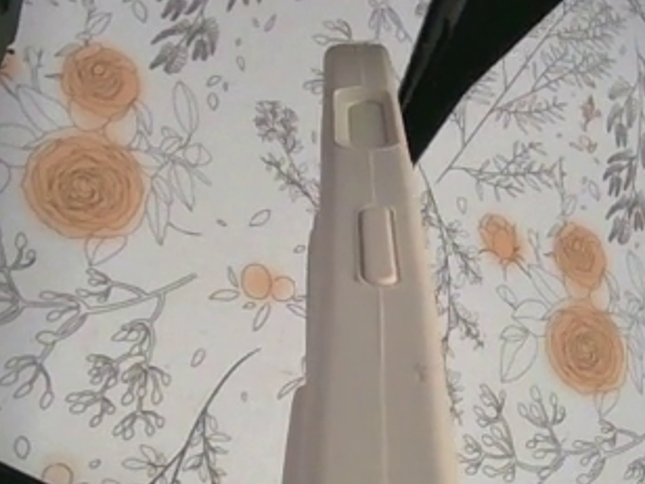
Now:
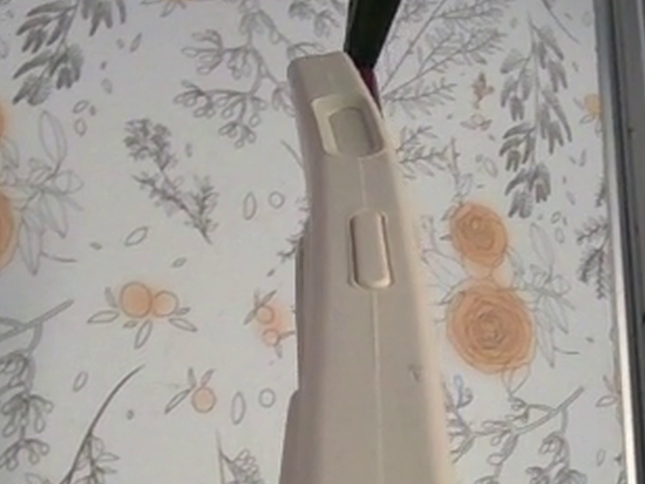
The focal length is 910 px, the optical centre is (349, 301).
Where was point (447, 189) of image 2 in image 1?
[553, 206]
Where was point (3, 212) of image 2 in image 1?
[134, 177]
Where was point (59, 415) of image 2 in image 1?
[176, 390]
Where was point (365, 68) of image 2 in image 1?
moved
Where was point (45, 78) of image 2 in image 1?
[181, 47]
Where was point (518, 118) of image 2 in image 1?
[621, 144]
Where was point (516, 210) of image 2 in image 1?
[615, 235]
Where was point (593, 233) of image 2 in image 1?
out of view
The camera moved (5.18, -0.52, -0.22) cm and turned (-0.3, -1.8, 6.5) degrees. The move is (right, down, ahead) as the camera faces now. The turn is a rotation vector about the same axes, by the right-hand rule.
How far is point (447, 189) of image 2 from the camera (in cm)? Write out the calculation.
Match in image 1: (553, 206)
Lens distortion: small
Without the rotation = (553, 206) rotated by (0.3, 1.8, -6.5) degrees = (571, 176)
Shift in x = 571 − 447 = 124 px
Pixels from centre = 571 − 349 = 222 px
Depth = (focal length × move right − pixels from centre × move ahead) / shift = (910 × 5.18 − 222 × (-0.22)) / 124 = (4713.8 − (-48.84)) / 124 = 4762.64 / 124 = 38.4 cm
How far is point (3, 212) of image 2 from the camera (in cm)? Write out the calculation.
Match in image 1: (134, 177)
Lens distortion: small
Without the rotation = (134, 177) rotated by (0.3, 1.8, -6.5) degrees = (151, 196)
Shift in x = 151 − 3 = 148 px
Pixels from centre = 151 − 349 = -198 px
Depth = (focal length × move right − pixels from centre × move ahead) / shift = (910 × 5.18 − (-198) × (-0.22)) / 148 = (4713.8 − 43.56) / 148 = 4670.24 / 148 = 31.6 cm
